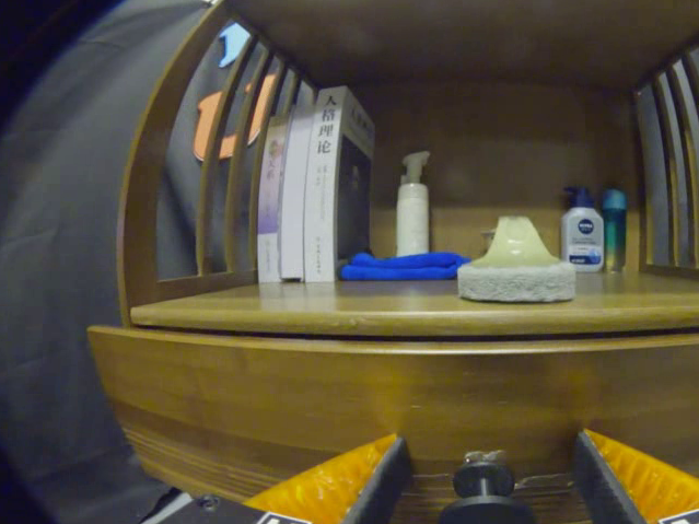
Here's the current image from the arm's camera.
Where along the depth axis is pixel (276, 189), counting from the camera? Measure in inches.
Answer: Maybe 16.8 inches.
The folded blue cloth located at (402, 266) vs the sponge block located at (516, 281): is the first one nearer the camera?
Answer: Nope.
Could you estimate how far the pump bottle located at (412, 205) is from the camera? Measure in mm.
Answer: 485 millimetres, roughly.
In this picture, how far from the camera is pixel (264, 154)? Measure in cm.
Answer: 43.5 centimetres from the camera.
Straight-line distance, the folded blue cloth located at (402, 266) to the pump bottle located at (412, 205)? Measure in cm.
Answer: The distance is about 14.0 centimetres.
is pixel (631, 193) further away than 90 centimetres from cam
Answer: Nope.
